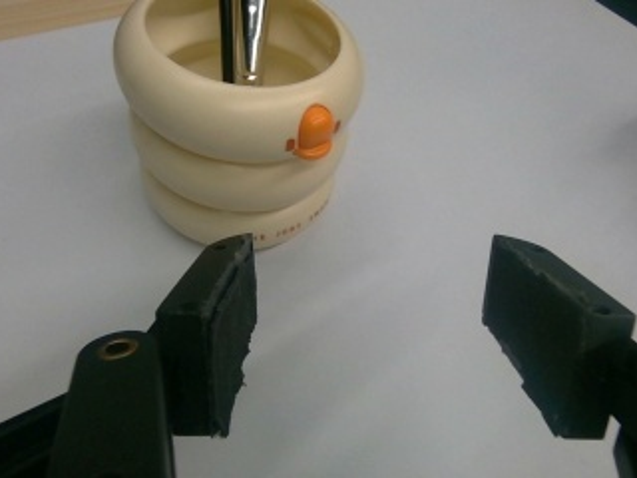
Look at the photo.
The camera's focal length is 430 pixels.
1. I want the one farther from the camera, the surface at (58, 243) or the surface at (426, 190).
Options: the surface at (58, 243) | the surface at (426, 190)
the surface at (426, 190)
2. I want the one farther from the camera, the surface at (600, 421) or the surface at (295, 90).
Options: the surface at (295, 90) | the surface at (600, 421)
the surface at (295, 90)
3. How far off is the surface at (496, 443) from whoever took this picture?
Options: 200 millimetres | 403 millimetres
200 millimetres
4. How far does the surface at (102, 291) lie from the point of view of this shot?
Options: 653 millimetres | 1159 millimetres | 208 millimetres | 368 millimetres
208 millimetres
5. How far is the surface at (351, 387) from me, looking through this camera?
Options: 95 millimetres | 203 millimetres
203 millimetres
